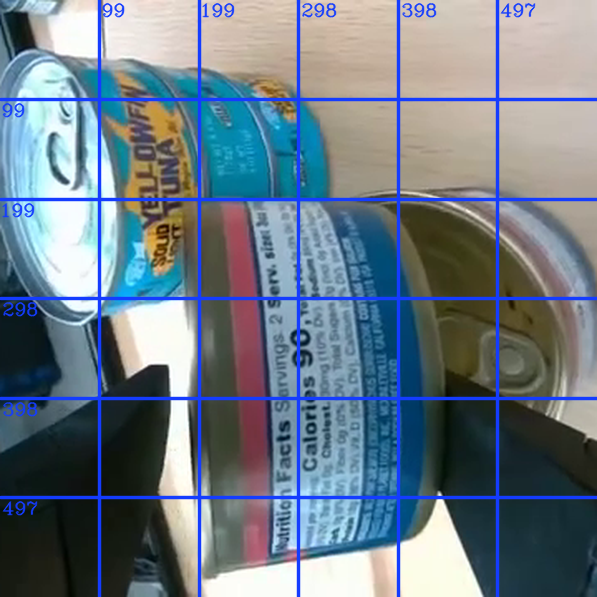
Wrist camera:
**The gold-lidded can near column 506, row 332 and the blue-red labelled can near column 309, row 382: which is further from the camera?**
the gold-lidded can

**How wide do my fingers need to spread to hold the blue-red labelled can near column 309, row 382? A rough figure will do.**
44 mm

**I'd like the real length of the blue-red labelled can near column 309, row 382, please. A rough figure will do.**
67 mm

